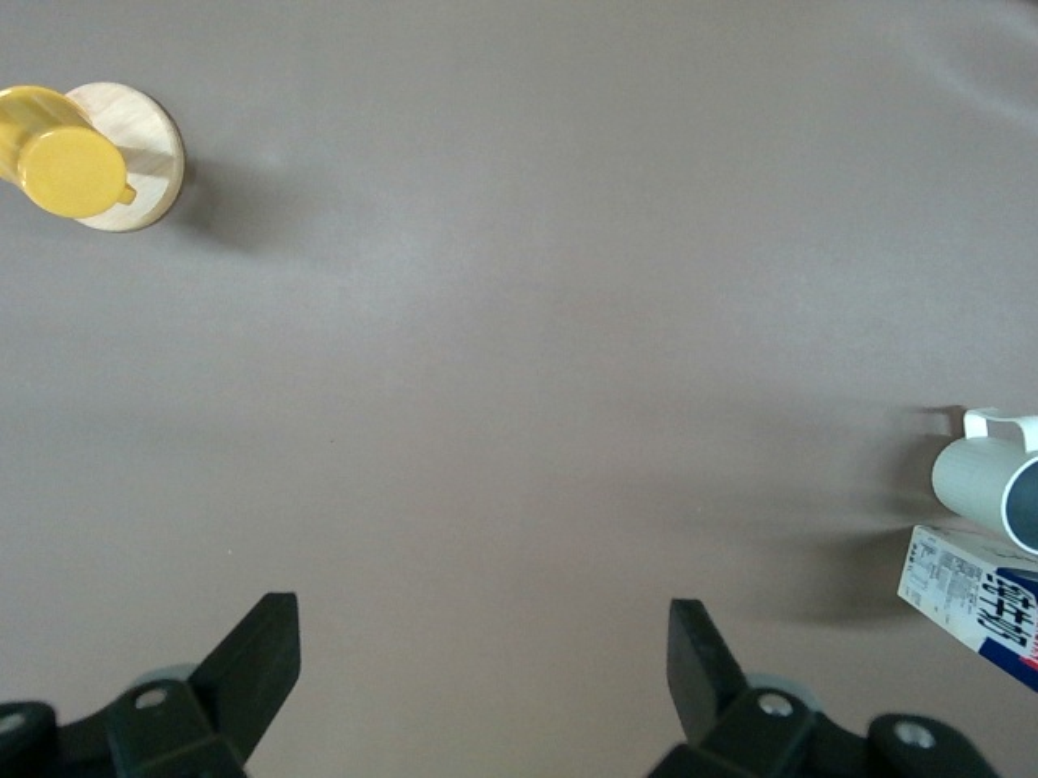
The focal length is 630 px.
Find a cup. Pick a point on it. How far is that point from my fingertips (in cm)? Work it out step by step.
Where the fingertips would meet: at (484, 633), depth ≈ 16.4 cm
Cup: at (985, 474), depth ≈ 51.4 cm
Forward = object depth − fingertip depth = 51.4 − 16.4 = 35.0 cm
Right of the fingertips ≈ 39.1 cm
Down from the fingertips ≈ 0.2 cm
Total distance = √(forward² + right² + down²) = √(35.0² + 39.1² + 0.2²) = 52.5 cm
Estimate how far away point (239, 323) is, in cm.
59.5
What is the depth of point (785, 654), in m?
0.606
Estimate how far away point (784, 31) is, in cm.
54.5
